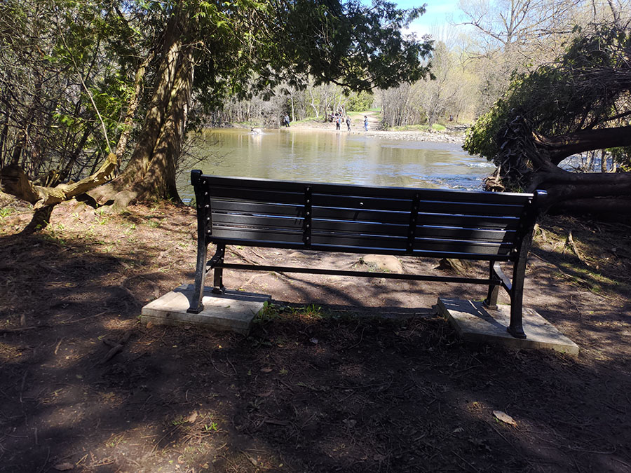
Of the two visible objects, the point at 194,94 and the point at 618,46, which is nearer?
the point at 618,46

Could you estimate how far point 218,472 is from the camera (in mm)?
1951

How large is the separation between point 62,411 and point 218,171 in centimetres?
1555

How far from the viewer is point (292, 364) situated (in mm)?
2842

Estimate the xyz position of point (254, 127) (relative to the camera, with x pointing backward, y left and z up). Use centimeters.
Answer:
(-6122, 861, 1535)

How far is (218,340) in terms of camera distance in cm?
304

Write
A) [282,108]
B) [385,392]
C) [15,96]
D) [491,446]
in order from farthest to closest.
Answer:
[282,108], [15,96], [385,392], [491,446]

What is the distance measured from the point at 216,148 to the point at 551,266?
22.3 metres

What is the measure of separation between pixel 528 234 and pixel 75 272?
4057 mm

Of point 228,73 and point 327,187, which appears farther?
point 228,73

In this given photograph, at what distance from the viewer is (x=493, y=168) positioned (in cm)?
2298

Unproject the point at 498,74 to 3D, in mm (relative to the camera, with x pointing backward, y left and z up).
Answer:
(-17453, -7308, 6480)

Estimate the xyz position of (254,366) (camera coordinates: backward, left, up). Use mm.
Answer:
(-2793, 393, -831)

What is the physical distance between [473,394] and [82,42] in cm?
793

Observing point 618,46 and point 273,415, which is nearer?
point 273,415

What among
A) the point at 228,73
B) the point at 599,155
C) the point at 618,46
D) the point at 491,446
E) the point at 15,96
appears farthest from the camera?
the point at 599,155

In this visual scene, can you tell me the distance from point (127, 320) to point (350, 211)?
191cm

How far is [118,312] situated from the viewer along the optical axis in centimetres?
353

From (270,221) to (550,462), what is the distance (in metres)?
2.16

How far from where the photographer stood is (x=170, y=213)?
718 centimetres

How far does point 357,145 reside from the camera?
3747 centimetres

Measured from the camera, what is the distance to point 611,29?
881cm

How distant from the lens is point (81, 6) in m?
6.69
